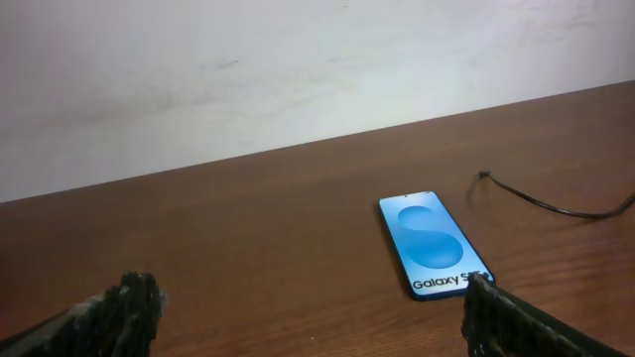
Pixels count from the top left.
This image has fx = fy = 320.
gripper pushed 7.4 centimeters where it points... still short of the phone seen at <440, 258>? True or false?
true
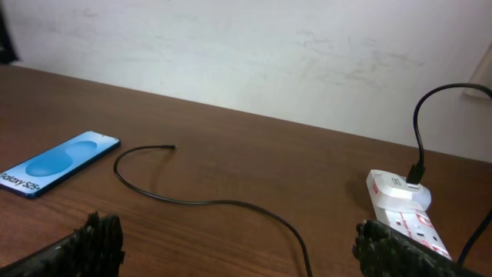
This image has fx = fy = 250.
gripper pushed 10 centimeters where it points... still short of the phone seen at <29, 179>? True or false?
true
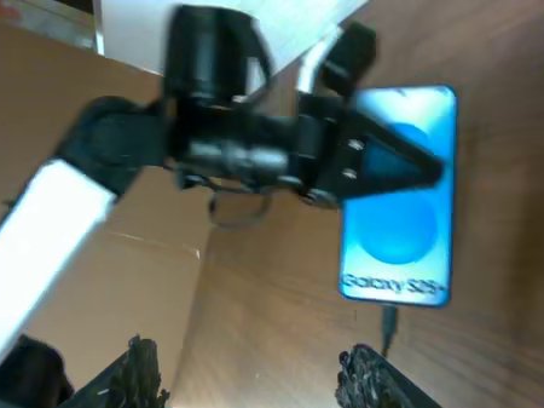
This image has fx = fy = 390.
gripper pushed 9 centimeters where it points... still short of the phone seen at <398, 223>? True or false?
true
